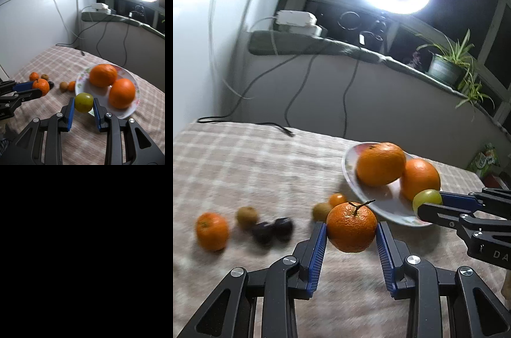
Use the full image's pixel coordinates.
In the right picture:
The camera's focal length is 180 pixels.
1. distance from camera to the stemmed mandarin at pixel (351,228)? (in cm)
Approximately 10.9 cm.
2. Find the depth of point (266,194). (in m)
Depth: 0.213 m.
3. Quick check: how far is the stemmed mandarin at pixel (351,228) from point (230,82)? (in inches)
Somewhere around 24.0 in.
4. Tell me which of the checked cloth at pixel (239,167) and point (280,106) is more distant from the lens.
Point (280,106), I'd say.
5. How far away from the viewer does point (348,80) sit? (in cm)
It's 52.9 cm away.
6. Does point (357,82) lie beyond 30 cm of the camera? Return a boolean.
true
